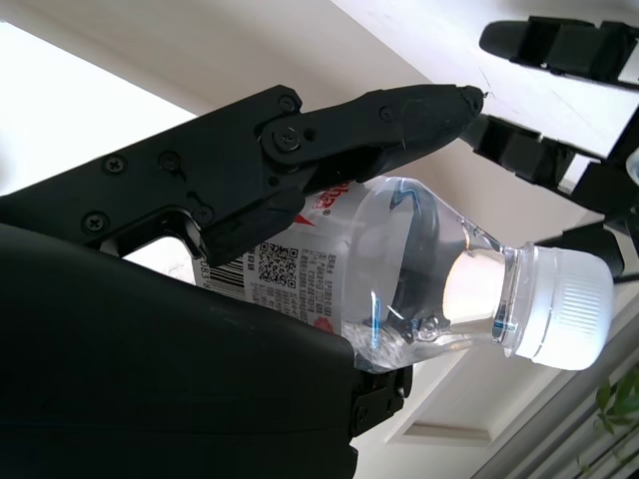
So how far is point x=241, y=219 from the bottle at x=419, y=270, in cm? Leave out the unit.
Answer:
4.6
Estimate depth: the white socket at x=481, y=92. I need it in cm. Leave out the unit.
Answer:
not in the image
